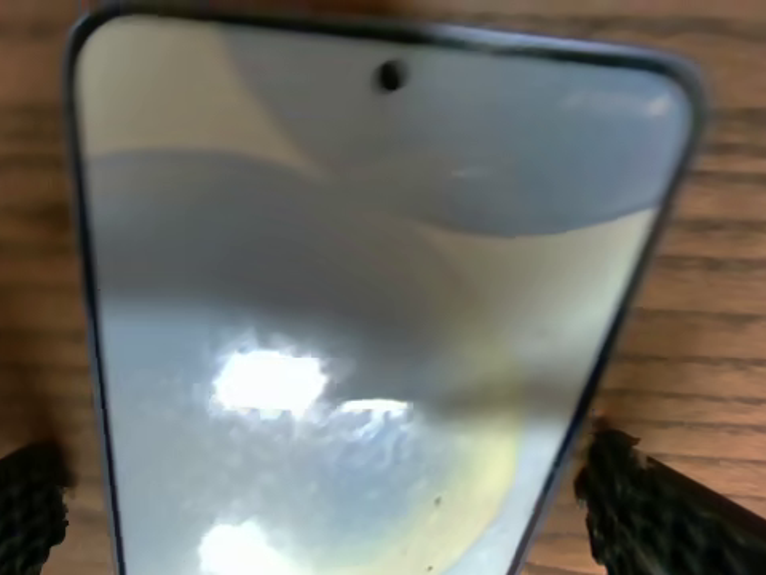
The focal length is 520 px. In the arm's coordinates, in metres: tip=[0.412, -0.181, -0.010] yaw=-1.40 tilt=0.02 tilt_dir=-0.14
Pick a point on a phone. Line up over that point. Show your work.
Phone: pixel (372, 194)
Where the gripper would land: (307, 472)
Offset right in the image ≈ 0.009 m
Offset up in the image ≈ 0.052 m
Image right, in the arm's axes = (cos(yaw), sin(yaw)) = (cos(-1.40), sin(-1.40)) = (0.170, -0.985)
Image up, in the arm's axes = (-sin(yaw), cos(yaw)) = (0.985, 0.170)
Move = offset right × image right + offset up × image up = 0.009 × (0.170, -0.985) + 0.052 × (0.985, 0.170) = (0.053, 0.000) m
New position = tip + move = (0.412, -0.181) + (0.053, 0.000) = (0.465, -0.181) m
Length of the move = √(0.053² + 0.000²) = 0.053 m
Lined up before moving (within 0.02 m)? 0.053 ≥ 0.02, so no
